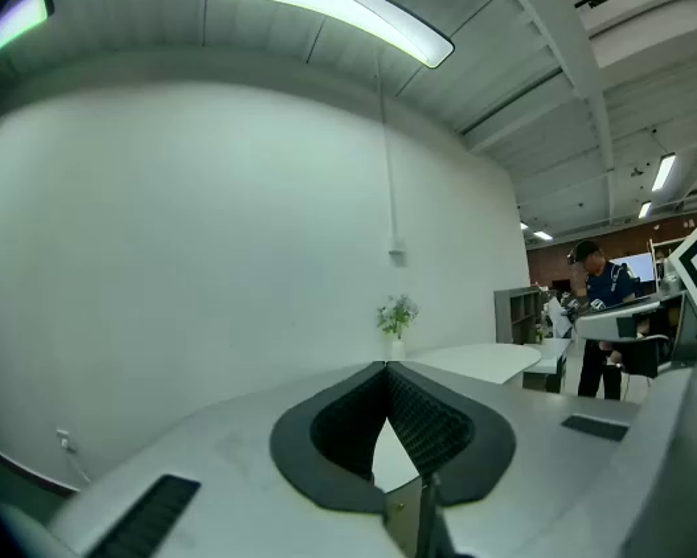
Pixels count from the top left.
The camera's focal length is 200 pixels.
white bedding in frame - no
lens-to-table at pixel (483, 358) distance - 73.0cm
